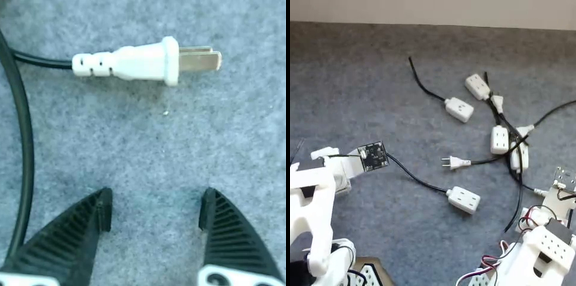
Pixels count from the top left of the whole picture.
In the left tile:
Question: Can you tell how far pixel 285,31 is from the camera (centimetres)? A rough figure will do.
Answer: Its depth is about 13 cm.

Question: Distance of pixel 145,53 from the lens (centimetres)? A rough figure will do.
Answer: I'd estimate 11 cm.

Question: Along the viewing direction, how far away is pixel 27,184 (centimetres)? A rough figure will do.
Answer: The camera is 11 cm from pixel 27,184.

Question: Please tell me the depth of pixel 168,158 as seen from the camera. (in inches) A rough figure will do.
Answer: Maybe 5 in.

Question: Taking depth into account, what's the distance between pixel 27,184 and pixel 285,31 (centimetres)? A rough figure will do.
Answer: They're about 14 cm apart.

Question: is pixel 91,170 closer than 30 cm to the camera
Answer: yes

